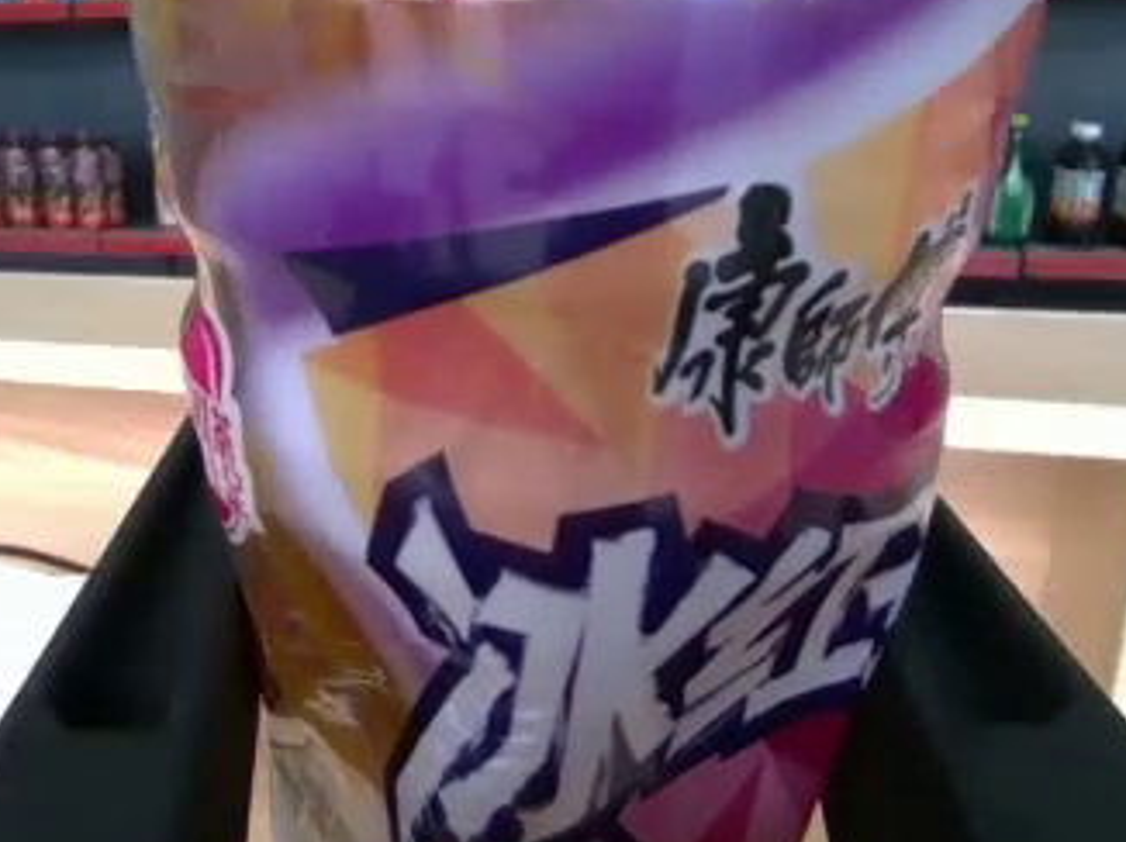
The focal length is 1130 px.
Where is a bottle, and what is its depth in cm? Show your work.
Pixel: (1082, 160)
Opposite edges: (1074, 244), (1083, 124)
Apparent span = sqrt((1083 - 1074)^2 + (244 - 124)^2) = 120 px
True span ≈ 16.6 cm
Distance = focal length * true span / apparent span = 1130 * 16.6 / 120 = 156.3 cm
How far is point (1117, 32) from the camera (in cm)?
153.0
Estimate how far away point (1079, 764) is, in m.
0.077
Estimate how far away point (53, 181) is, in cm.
190.3
